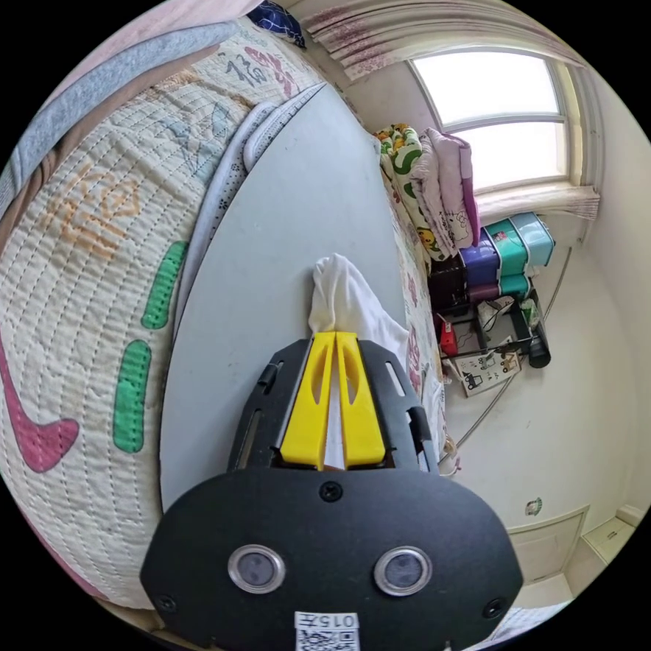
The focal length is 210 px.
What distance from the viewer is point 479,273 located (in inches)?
63.41

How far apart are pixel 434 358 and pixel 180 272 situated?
1144mm

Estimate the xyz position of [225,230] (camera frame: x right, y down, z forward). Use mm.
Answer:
(-71, -67, 127)

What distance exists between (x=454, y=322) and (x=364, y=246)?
2400 mm

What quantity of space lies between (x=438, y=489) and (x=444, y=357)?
6.997 feet

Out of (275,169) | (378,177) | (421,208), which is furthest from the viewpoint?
(421,208)

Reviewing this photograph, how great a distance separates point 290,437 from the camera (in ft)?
0.215

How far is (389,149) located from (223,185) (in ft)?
4.144

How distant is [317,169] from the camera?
26.4 cm

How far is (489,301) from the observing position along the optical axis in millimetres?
1751

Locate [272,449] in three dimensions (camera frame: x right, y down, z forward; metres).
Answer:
(-0.019, 0.042, 0.062)

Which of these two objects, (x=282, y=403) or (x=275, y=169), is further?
(x=275, y=169)

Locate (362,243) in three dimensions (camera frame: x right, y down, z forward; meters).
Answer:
(0.067, -0.149, 0.354)

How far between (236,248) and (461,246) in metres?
1.632

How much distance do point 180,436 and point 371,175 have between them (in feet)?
2.621

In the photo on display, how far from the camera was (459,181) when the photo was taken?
0.871m

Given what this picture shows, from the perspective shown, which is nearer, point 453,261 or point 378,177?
point 378,177

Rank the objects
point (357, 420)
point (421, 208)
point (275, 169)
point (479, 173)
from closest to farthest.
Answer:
point (357, 420), point (275, 169), point (421, 208), point (479, 173)

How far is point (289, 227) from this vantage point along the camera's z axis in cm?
18.7

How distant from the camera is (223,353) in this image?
0.377 ft

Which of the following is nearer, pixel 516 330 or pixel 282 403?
pixel 282 403

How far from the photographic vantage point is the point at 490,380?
174.3cm

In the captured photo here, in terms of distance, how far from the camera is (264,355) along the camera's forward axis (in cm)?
14.1
